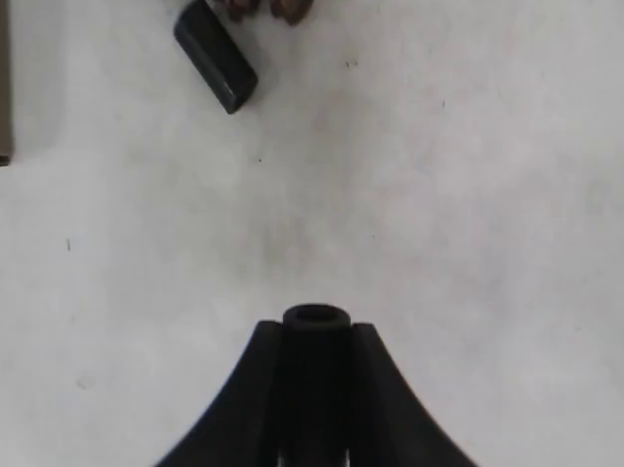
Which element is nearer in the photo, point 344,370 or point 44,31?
point 344,370

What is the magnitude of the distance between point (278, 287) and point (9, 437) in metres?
0.151

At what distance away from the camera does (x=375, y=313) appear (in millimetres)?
221

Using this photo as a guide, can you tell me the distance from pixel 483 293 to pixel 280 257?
0.295 feet

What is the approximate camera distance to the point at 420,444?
0.078m

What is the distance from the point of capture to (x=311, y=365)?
102 millimetres

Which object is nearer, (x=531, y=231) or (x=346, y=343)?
(x=346, y=343)

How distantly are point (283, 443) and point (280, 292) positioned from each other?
0.122 meters

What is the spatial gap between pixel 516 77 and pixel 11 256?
0.772 ft

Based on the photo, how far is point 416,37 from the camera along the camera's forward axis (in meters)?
0.201

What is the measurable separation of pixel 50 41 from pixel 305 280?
15.2 centimetres

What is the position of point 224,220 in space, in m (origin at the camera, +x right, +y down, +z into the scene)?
(-0.039, -0.006, 0.220)

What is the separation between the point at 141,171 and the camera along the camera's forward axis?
21.9 centimetres

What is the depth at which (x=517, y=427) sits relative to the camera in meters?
0.227

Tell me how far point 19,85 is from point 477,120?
198 mm

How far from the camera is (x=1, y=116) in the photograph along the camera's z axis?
0.698ft

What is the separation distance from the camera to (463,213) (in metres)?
0.210

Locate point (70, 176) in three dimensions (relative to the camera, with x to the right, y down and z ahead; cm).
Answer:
(-10.8, -2.6, 22.1)

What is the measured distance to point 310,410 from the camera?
10.2 centimetres

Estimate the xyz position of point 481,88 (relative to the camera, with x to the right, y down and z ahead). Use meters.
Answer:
(0.070, -0.060, 0.202)

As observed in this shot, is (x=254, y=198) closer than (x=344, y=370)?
No
